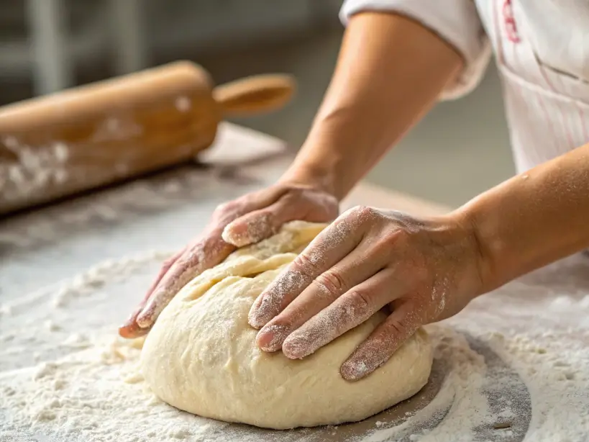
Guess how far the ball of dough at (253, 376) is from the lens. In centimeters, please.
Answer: 98.5
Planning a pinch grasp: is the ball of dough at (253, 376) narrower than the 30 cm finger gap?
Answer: Yep.
